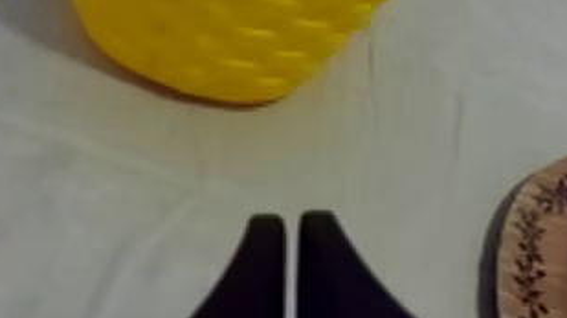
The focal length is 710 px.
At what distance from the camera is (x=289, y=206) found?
0.38 meters

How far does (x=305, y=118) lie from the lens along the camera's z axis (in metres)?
0.44

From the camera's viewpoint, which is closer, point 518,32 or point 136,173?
point 136,173

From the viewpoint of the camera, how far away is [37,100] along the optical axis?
37.3 cm

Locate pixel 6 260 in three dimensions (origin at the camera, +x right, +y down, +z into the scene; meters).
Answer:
(-0.126, 0.047, 0.304)

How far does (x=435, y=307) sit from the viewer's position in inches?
14.41

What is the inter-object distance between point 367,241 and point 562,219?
0.14 meters

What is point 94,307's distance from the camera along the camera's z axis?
30.3 centimetres

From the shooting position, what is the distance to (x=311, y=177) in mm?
403

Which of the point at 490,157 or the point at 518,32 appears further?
the point at 518,32

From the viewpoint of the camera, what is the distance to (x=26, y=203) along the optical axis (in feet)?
1.08

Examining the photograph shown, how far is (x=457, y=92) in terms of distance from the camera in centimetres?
50.4

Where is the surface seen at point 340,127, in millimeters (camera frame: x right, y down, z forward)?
(35, -19, 440)

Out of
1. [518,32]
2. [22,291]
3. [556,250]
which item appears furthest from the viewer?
[518,32]

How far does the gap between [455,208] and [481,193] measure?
26mm

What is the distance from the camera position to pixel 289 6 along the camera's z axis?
0.34 metres

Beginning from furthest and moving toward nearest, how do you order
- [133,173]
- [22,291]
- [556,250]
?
[556,250], [133,173], [22,291]

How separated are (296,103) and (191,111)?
70 millimetres

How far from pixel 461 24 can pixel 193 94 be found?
0.27m

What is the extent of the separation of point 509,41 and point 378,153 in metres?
0.22

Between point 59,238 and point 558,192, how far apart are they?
31.1 cm

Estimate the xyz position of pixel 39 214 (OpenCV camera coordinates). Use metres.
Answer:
(-0.117, 0.027, 0.327)
